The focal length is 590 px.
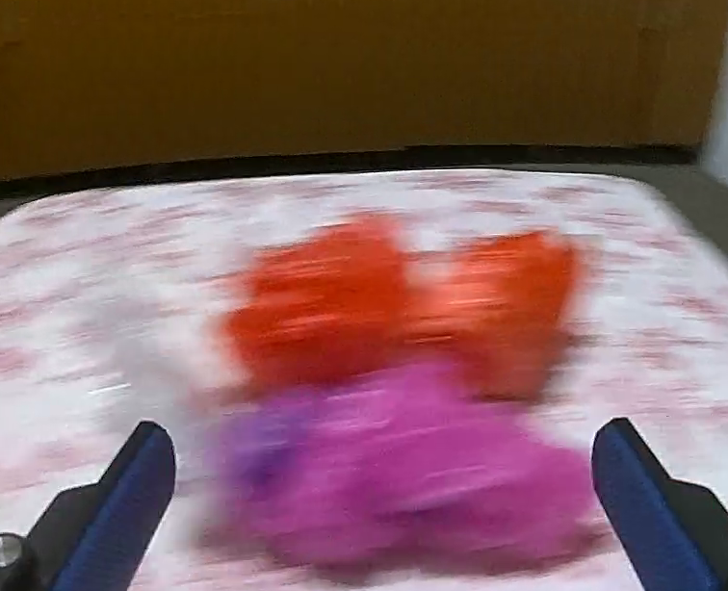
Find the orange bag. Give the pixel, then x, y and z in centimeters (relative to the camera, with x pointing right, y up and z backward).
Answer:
(390, 307), at (1.1, -0.5, -25.2)

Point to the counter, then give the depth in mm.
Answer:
[24, 341], 302 mm

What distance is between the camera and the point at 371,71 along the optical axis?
61.37 inches

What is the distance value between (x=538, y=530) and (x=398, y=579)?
0.05m

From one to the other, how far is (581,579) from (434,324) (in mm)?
118

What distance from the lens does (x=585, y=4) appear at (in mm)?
1520

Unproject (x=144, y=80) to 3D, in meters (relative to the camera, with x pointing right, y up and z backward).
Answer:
(-0.601, 0.579, -1.458)

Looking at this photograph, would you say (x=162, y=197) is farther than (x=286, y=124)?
No

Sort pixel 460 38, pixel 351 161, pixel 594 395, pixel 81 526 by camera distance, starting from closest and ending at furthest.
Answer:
pixel 81 526, pixel 594 395, pixel 460 38, pixel 351 161

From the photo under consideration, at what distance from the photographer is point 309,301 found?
0.24m

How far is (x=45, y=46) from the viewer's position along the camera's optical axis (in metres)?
1.34

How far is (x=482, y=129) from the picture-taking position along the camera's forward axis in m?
1.72

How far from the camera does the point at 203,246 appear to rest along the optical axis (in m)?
0.39

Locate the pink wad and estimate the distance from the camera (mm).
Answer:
(400, 480), 185 mm

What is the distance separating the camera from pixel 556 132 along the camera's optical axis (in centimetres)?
175.8

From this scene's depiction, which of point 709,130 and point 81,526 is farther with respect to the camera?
point 709,130

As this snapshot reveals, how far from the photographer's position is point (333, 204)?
1.447 ft

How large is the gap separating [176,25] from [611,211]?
1.34m

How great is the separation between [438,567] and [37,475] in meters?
0.18

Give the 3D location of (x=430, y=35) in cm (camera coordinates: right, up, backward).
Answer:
(18.2, 72.1, -152.3)
